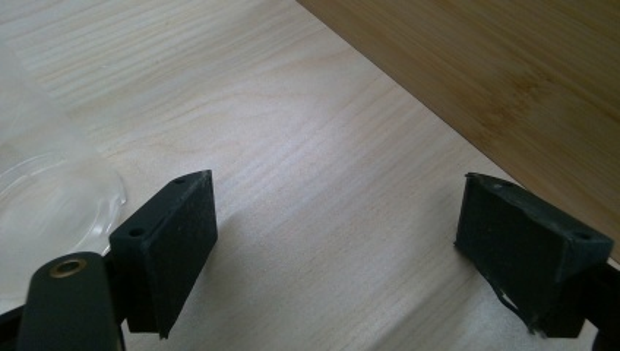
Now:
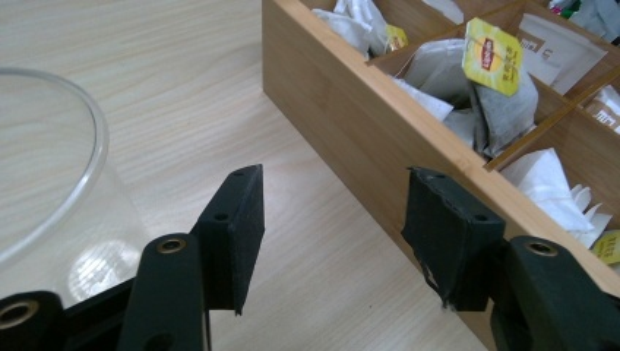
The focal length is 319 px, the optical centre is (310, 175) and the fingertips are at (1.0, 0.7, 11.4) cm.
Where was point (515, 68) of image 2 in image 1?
out of view
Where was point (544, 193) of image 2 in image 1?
out of view
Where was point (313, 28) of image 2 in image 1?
out of view
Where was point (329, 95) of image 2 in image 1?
out of view
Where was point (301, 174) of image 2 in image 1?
[329, 71]
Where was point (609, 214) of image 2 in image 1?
out of view
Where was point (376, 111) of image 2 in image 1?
out of view
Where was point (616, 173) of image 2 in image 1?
out of view
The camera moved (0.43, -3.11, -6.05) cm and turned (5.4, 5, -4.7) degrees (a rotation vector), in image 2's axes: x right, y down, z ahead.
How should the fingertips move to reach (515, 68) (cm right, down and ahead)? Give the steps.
In image 1: out of view, so can't triangulate
Depth ≈ 14.3 cm
Right of the camera ≈ 9.3 cm
Down from the camera ≈ -4.9 cm
Offset = (right, down, depth) − fingertips = (9.3, -4.9, 14.3) − (1.0, 0.7, 11.4) = (8.3, -5.6, 2.9) cm
Would the fingertips close on that exact spot? no
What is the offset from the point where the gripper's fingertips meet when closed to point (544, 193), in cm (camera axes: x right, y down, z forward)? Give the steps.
In image 1: out of view, so can't triangulate
Depth ≈ 13.8 cm
Right of the camera ≈ 10.3 cm
Down from the camera ≈ 0.8 cm
Offset = (right, down, depth) − fingertips = (10.3, 0.8, 13.8) − (1.0, 0.7, 11.4) = (9.3, 0.1, 2.4) cm
Would the fingertips close on that exact spot? no
